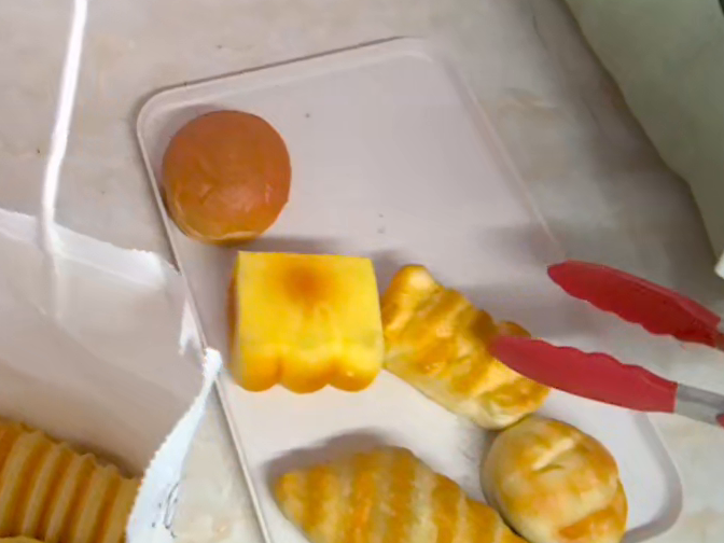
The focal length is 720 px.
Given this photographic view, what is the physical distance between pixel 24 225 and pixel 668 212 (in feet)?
1.77

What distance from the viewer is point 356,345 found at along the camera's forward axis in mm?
459

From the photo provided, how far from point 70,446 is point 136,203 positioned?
181 millimetres

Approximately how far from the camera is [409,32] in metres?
0.65

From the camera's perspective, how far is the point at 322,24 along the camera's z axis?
62.6 centimetres

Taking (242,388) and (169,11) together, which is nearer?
(242,388)

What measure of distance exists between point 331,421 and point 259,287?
0.320 feet

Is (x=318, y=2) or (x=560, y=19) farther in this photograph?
(x=560, y=19)

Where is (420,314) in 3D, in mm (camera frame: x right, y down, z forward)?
(31, 25, 489)

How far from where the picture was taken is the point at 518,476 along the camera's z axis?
18.43 inches

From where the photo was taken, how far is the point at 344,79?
0.61 meters

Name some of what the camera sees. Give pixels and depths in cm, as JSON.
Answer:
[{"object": "small striped roll", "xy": [558, 491], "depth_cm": 46.1}, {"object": "twisted roll", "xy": [457, 346], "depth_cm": 48.9}, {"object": "square toast", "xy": [302, 322], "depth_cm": 45.3}, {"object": "croissant", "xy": [393, 528], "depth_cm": 42.0}, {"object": "ridged loaf", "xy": [24, 491], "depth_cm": 37.2}, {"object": "round bun", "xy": [224, 177], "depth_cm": 48.4}]

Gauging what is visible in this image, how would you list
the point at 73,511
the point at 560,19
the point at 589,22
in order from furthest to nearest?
1. the point at 560,19
2. the point at 589,22
3. the point at 73,511

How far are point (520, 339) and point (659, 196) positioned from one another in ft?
0.73

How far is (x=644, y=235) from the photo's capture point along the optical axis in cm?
62.2

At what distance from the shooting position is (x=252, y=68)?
23.12 inches

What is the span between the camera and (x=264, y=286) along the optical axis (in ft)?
1.50

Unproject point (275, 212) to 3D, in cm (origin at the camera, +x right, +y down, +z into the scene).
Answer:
(-6.3, -3.8, 50.7)
